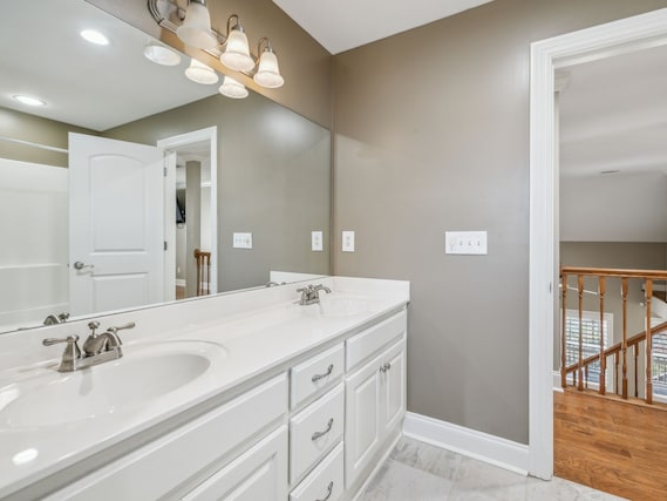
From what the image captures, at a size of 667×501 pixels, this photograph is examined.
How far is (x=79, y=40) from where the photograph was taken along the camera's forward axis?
3.40 feet

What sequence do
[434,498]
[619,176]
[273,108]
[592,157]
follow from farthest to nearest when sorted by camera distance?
[619,176], [592,157], [273,108], [434,498]

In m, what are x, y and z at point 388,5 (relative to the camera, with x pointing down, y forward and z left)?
(-1.29, 1.68, -0.29)

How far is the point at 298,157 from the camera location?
6.45 feet

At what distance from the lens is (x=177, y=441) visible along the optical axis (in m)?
0.69

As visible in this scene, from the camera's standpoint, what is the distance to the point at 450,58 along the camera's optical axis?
1.74 meters

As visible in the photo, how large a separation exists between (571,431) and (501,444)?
2.39 feet

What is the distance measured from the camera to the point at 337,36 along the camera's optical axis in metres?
1.97

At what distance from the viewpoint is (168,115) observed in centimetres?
127

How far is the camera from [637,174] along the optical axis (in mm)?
4788

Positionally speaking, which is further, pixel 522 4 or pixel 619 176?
pixel 619 176

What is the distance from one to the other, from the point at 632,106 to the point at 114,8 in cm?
365

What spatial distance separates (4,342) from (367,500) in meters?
1.44

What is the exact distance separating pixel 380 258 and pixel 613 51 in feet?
4.84

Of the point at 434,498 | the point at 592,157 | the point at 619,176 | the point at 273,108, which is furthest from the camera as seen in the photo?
the point at 619,176

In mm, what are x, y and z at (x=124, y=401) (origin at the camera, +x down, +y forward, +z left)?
(419, 922, 576)

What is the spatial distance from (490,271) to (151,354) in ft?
4.99

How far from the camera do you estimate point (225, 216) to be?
1.58 metres

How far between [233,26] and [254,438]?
60.5 inches

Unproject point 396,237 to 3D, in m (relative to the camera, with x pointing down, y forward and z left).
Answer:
(-0.08, 1.91, -0.38)

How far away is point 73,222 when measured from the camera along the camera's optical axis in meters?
1.05

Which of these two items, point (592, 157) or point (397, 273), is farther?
point (592, 157)
